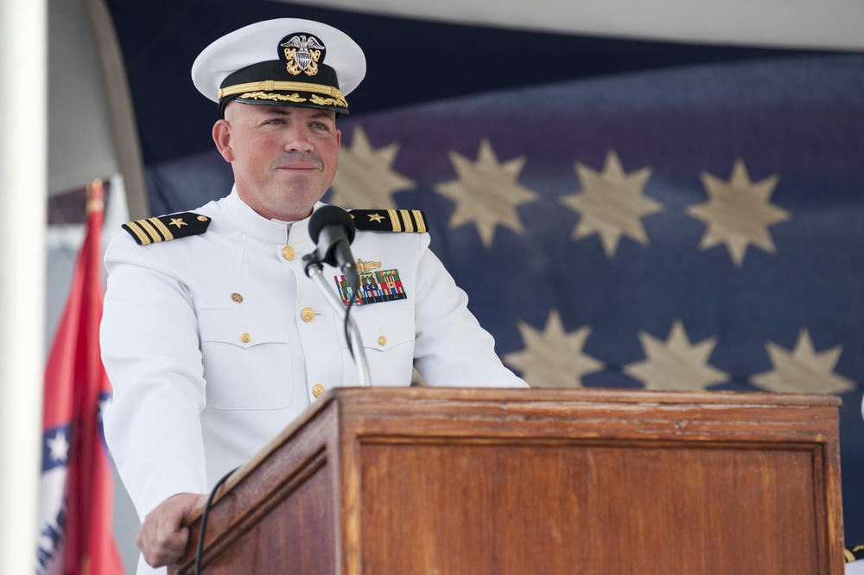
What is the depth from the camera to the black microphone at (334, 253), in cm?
809.1
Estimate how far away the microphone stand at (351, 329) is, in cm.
809.7
